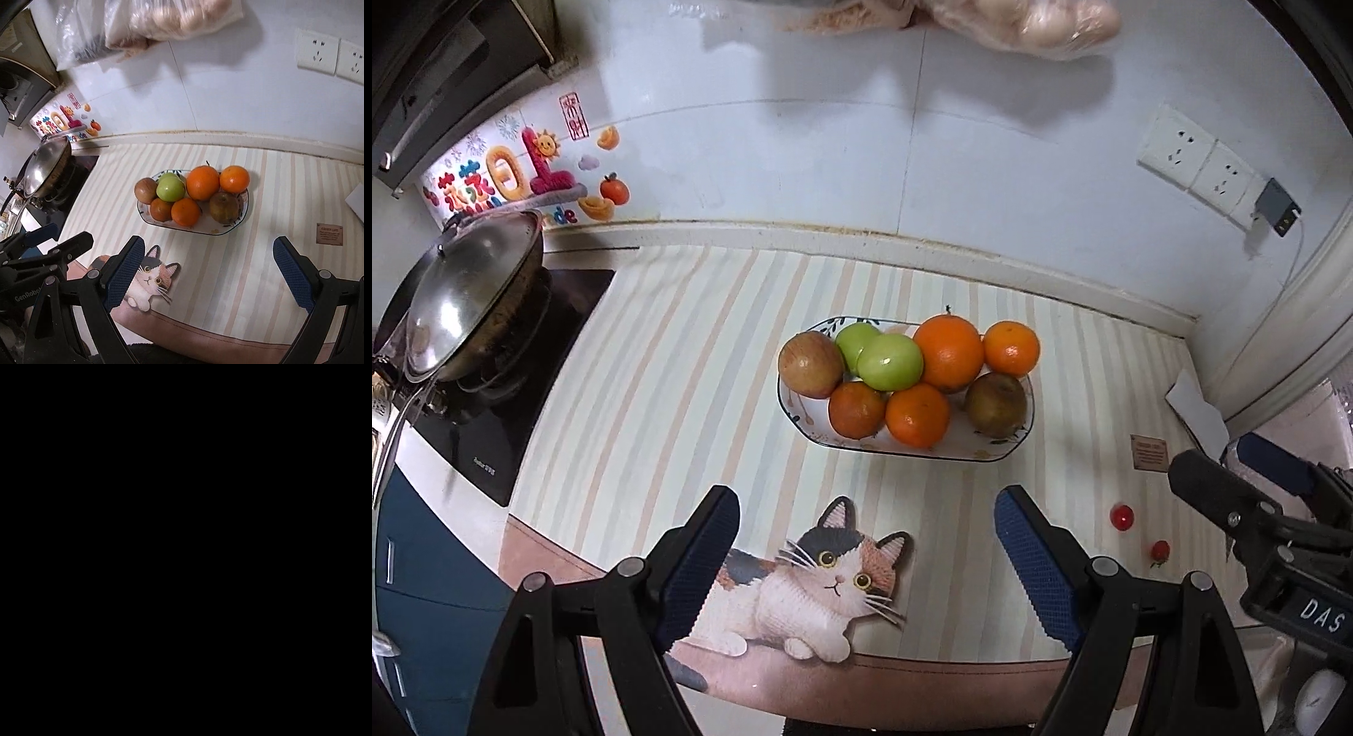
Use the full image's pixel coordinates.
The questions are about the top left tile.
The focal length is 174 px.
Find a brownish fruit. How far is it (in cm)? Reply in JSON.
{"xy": [224, 208], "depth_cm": 33.1}
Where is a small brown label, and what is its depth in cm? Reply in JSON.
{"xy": [329, 234], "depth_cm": 30.9}
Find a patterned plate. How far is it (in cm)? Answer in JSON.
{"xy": [239, 224], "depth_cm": 34.1}
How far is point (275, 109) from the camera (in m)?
0.361
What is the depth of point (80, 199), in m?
0.515
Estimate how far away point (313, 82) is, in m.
0.262
